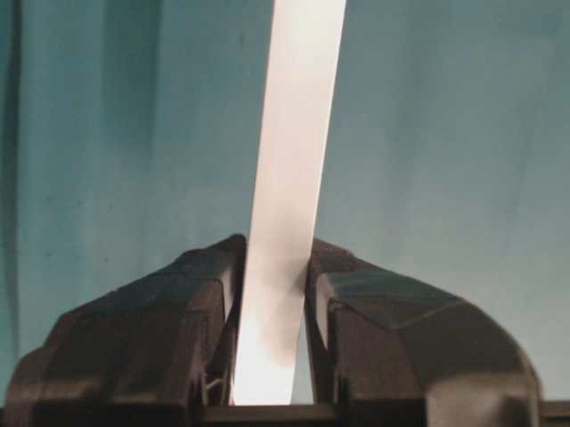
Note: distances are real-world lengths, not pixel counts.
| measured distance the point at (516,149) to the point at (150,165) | 24.5 cm |
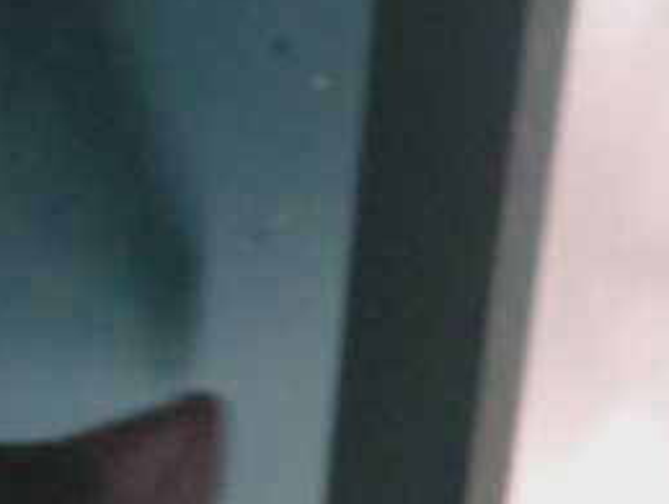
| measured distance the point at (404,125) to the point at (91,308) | 3.9 cm |
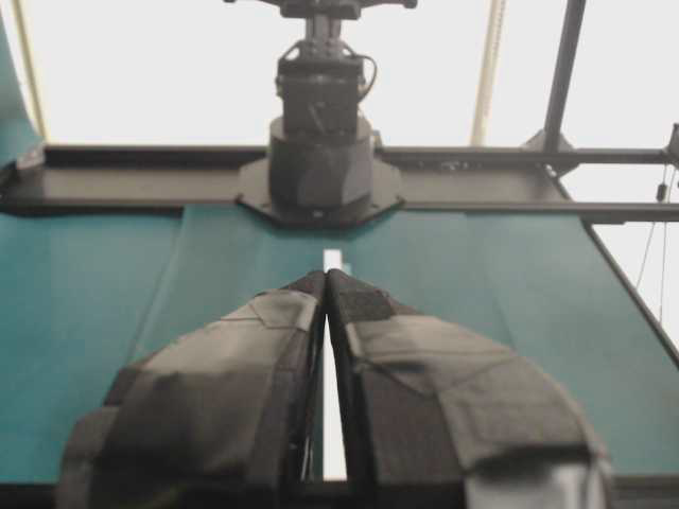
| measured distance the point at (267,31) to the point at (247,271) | 81.5 cm |
